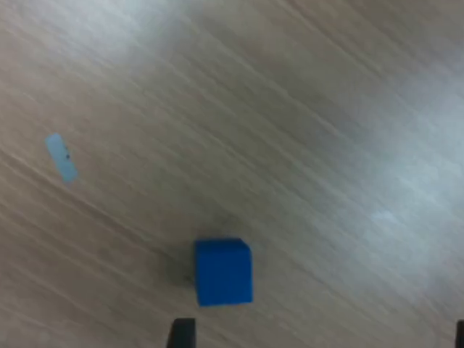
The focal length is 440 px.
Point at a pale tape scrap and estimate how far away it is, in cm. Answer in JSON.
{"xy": [61, 156], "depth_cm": 21.5}
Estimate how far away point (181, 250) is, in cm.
22.8
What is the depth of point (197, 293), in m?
0.20
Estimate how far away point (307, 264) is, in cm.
24.1
